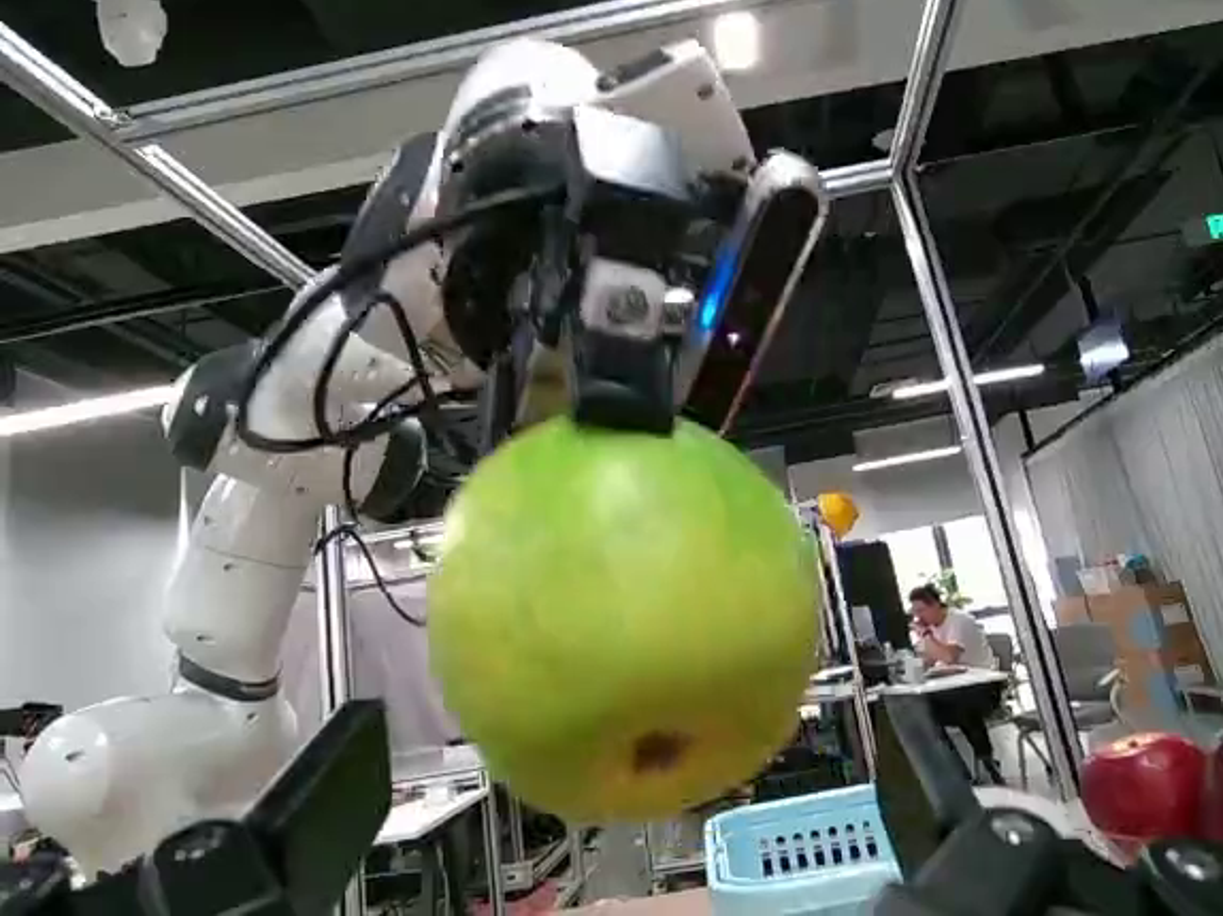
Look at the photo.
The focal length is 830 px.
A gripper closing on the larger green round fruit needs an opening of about 8.9cm.
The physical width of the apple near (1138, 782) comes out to 7.0cm.
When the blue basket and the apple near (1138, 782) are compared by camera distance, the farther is the blue basket.
